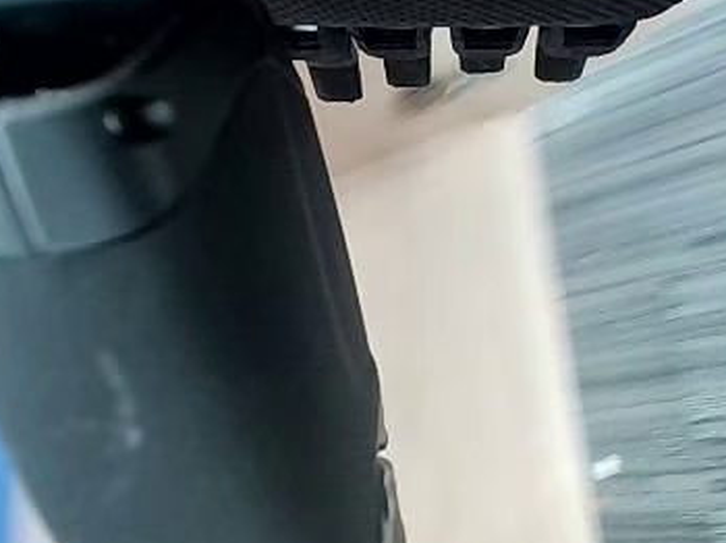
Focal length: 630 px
Checking: how far is the spot at pixel (x=538, y=158) from the spot at pixel (x=668, y=343), in centimetres? 24.0 centimetres.
How far apart are the spot at pixel (x=308, y=220) and the spot at pixel (x=334, y=56) in real space, point to point, in centimetres? 4.9 centimetres.
What's the camera's distance to the spot at pixel (x=492, y=303), in centimetres? 62.4 centimetres.
How far does the spot at pixel (x=374, y=421) lie from the point of view of this shot, in centimetres? 9.2 centimetres.
What's the distance from my viewpoint to the spot at pixel (x=668, y=343), in centimetres? 56.3 centimetres.
Can you tell if the spot at pixel (x=308, y=220) is more than 10 centimetres away from the camera? Nope.
How much more depth does the spot at pixel (x=334, y=56) have than the spot at pixel (x=565, y=21), in centimetres? 3.1 centimetres.
